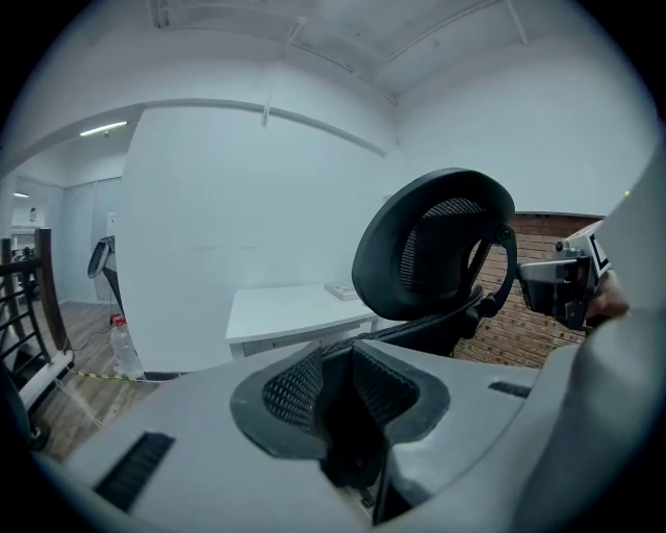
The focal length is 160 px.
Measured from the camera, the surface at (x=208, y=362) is 943 mm away.
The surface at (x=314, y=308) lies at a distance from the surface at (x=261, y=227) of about 692 mm.
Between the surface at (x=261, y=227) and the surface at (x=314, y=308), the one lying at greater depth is the surface at (x=261, y=227).
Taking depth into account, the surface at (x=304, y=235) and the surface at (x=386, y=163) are 1248 mm apart.
